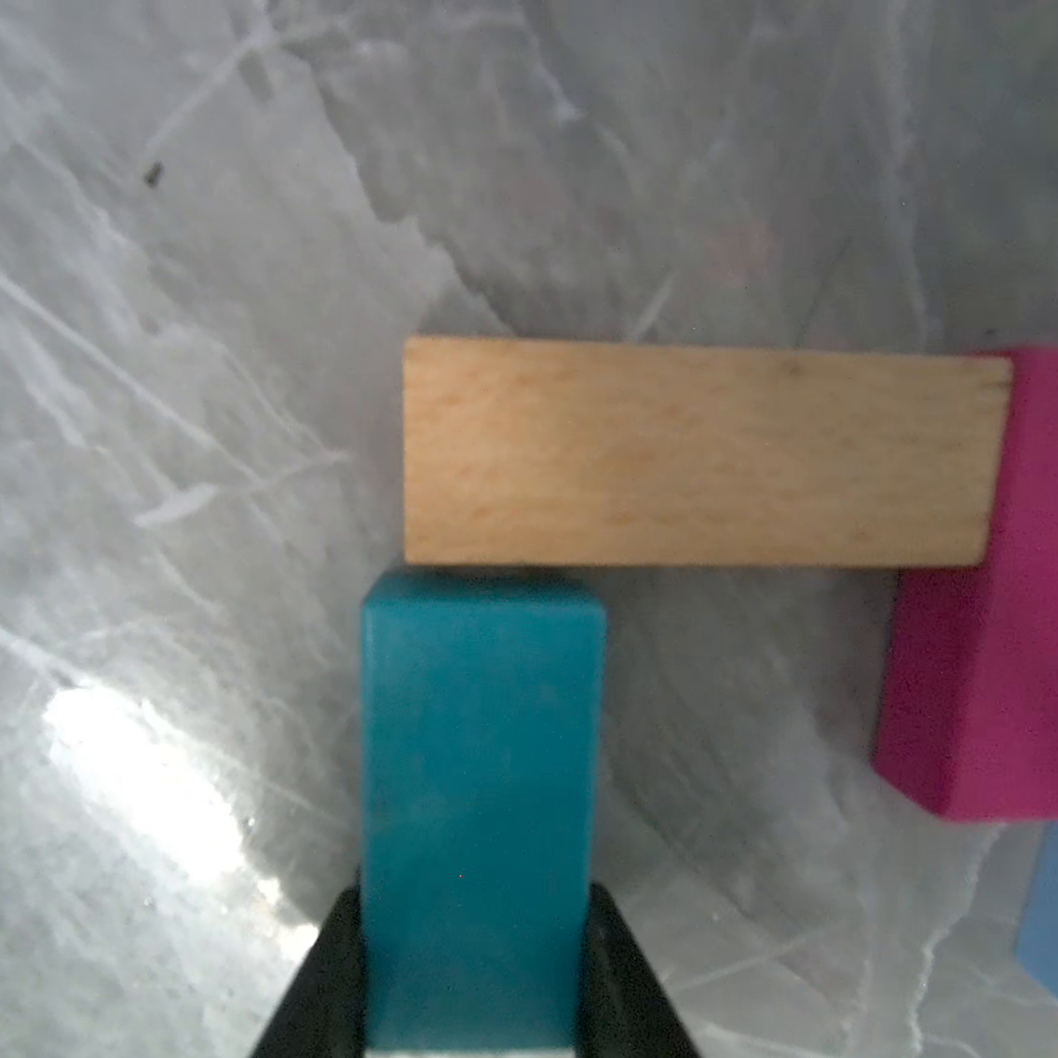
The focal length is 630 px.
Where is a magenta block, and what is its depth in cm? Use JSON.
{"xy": [1028, 638], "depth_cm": 7.5}
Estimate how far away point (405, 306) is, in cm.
7.4
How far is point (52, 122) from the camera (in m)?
0.068
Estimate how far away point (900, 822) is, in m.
0.095
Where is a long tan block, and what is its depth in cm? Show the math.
Pixel: (581, 455)
Edge pixels: (404, 450), (999, 455)
Apparent size = √((999 - 404)² + (455 - 450)²) = 595 px
True size ≈ 6.6 cm
Distance from the camera = focal length · true size / apparent size = 630 · 6.6 / 595 = 7.0 cm
